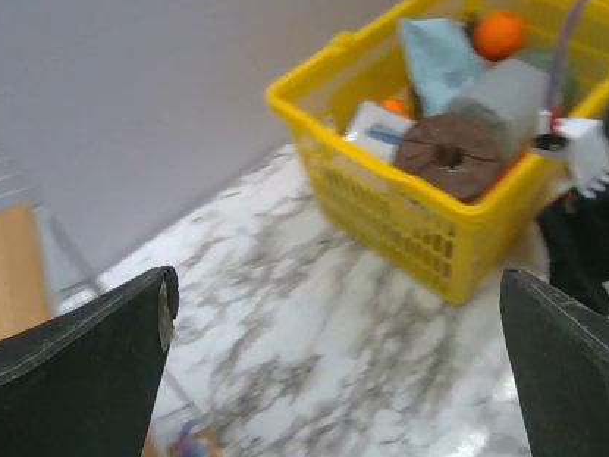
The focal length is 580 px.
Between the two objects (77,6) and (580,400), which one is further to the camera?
(77,6)

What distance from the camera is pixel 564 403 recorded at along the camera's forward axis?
100mm

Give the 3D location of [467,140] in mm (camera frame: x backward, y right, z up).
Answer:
(-623, 181, 98)

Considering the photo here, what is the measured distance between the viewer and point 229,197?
0.935 m

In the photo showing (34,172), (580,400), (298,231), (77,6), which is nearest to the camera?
(580,400)

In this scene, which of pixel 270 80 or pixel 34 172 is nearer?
pixel 34 172

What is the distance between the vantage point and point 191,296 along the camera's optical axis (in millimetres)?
825

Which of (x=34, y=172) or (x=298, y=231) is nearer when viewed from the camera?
(x=34, y=172)

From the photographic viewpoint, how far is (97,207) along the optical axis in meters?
0.810

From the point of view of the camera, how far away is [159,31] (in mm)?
727

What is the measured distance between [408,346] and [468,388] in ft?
0.297

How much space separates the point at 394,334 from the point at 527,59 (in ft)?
1.374

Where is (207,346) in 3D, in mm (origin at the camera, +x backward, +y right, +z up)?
(-771, -125, -153)

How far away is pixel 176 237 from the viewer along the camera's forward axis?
0.898 meters

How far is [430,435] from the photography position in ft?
2.145

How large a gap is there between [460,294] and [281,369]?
0.245 m

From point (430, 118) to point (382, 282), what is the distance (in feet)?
0.835

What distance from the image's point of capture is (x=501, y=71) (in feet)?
2.280

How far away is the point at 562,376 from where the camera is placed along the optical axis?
0.329ft

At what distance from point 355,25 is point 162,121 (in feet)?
1.249

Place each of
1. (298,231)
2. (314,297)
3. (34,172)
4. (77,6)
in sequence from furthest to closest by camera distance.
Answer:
(298,231) > (314,297) > (34,172) > (77,6)

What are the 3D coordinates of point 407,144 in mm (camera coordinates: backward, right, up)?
(-628, 114, 93)

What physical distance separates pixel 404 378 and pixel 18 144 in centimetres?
53.0
